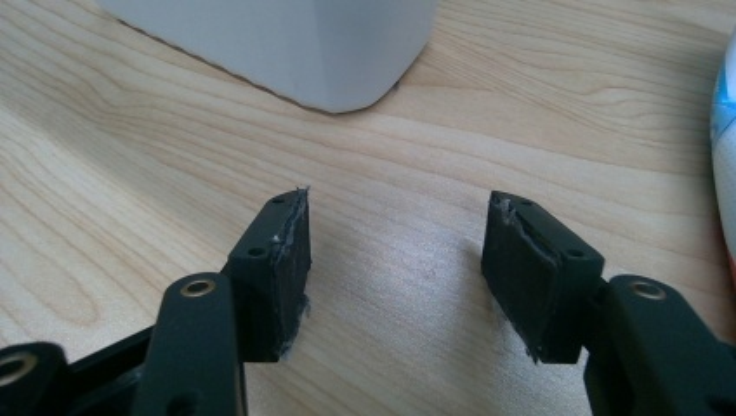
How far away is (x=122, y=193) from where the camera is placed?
0.120 m

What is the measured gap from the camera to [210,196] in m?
0.120

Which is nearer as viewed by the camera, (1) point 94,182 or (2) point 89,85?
(1) point 94,182

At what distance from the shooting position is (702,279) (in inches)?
4.19

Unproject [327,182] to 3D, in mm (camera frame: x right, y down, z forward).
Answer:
(-13, -8, 122)

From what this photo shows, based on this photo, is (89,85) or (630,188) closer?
(630,188)

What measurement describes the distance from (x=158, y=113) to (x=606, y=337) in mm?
149

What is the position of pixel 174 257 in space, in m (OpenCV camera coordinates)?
(-0.056, 0.015, 0.110)

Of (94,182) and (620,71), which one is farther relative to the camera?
(620,71)

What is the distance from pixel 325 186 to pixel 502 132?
65 millimetres

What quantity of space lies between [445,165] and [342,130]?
38 millimetres

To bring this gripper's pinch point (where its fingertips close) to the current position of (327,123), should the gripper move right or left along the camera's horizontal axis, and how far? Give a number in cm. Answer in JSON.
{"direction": "left", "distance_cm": 2.3}

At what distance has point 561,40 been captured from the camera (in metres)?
0.158

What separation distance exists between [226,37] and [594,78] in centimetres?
13.9

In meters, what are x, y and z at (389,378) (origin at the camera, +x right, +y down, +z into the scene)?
(0.006, 0.043, 0.094)

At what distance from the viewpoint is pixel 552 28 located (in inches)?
6.37

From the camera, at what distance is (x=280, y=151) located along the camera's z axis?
0.128 meters

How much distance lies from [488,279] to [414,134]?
0.056 metres

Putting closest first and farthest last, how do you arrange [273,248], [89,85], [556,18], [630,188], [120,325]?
1. [273,248]
2. [120,325]
3. [630,188]
4. [89,85]
5. [556,18]

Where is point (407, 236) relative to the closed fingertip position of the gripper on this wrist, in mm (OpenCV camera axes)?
(3, 2, 0)

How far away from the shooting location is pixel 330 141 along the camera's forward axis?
131mm

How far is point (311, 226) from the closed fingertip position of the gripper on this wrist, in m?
0.026

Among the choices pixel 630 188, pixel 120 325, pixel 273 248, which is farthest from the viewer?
pixel 630 188

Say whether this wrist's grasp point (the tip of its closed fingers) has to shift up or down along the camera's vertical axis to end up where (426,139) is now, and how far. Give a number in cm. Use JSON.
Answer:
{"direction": "up", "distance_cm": 3.0}

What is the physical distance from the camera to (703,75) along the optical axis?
0.148 metres

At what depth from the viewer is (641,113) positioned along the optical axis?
13.8cm

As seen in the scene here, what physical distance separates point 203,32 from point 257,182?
0.198 feet
